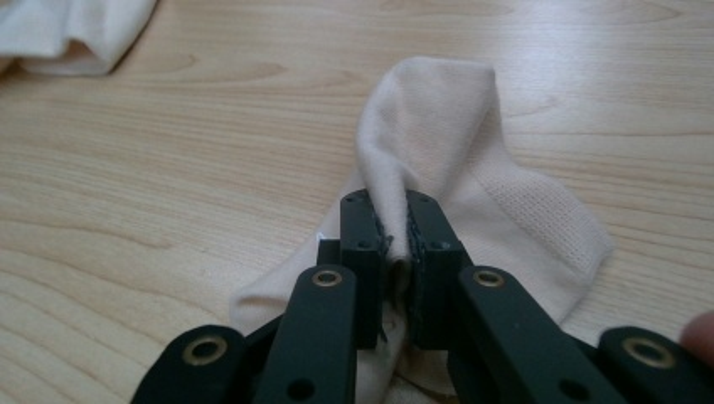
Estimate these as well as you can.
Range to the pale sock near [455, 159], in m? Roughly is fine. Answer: 0.10 meters
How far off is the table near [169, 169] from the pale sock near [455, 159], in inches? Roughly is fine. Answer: 4 inches
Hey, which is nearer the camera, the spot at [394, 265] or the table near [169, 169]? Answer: the spot at [394, 265]
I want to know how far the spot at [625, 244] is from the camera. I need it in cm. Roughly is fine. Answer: 11 centimeters
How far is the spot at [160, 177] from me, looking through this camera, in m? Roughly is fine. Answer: 0.14 meters
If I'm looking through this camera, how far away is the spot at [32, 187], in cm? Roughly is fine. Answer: 15 centimeters
